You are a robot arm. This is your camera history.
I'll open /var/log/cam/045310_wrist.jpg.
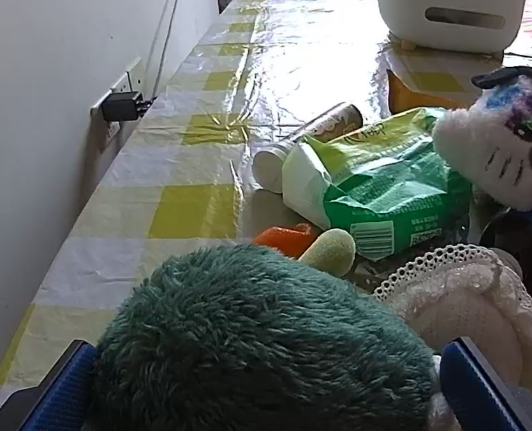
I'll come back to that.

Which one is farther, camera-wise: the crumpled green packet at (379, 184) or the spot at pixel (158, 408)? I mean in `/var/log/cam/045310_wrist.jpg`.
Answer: The crumpled green packet at (379, 184).
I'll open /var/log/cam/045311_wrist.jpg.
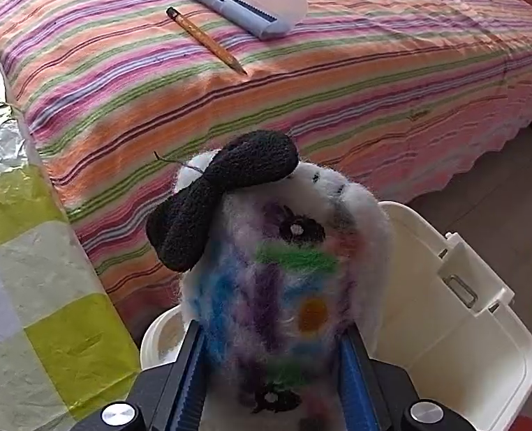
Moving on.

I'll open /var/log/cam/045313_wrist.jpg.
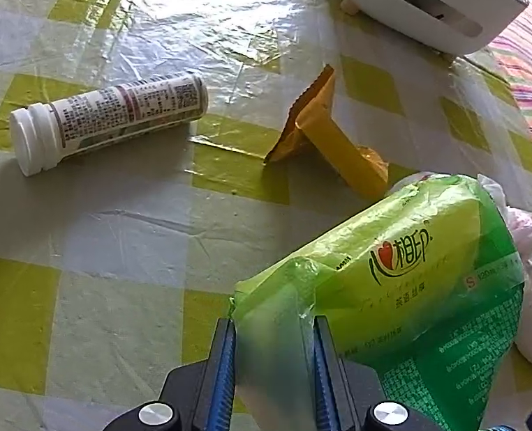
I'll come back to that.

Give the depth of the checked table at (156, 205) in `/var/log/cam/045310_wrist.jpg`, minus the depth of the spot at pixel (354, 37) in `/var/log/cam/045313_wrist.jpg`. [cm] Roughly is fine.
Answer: -8 centimetres.
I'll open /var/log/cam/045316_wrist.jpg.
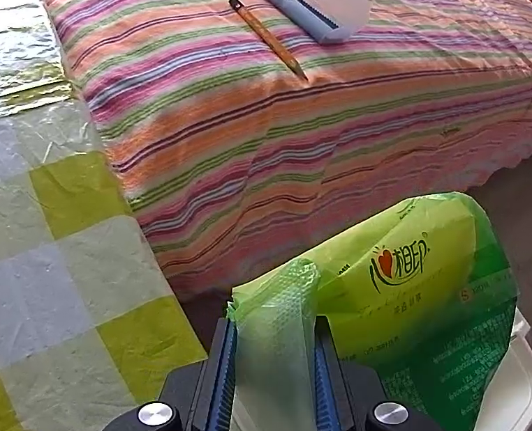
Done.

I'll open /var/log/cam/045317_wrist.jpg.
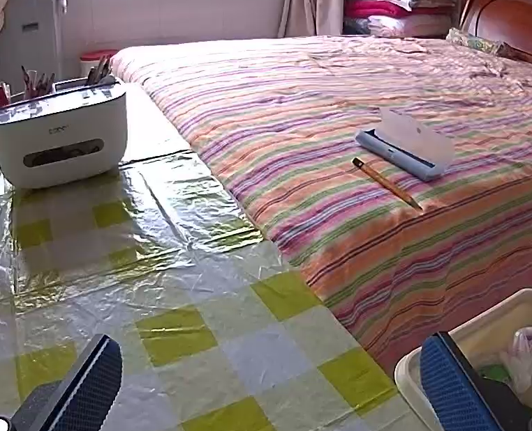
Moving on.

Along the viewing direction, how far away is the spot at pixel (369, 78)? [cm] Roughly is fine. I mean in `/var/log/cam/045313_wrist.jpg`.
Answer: 34 centimetres.
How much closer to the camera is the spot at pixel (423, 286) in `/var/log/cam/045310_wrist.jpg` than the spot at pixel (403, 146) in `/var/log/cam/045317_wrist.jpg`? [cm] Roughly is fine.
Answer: 50 centimetres.
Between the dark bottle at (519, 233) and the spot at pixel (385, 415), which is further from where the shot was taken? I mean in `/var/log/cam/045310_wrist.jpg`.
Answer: The dark bottle at (519, 233).
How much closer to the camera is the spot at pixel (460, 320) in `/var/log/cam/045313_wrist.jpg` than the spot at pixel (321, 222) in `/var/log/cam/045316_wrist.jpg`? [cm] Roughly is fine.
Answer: 42 centimetres.
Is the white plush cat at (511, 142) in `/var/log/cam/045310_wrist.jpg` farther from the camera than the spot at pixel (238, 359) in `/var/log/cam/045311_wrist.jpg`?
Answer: Yes.
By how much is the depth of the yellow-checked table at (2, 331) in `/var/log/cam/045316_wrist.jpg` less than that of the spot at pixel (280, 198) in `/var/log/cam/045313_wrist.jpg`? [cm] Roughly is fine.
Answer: 6 centimetres.
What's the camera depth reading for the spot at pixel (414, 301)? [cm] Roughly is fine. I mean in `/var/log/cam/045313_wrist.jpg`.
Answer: 14 centimetres.
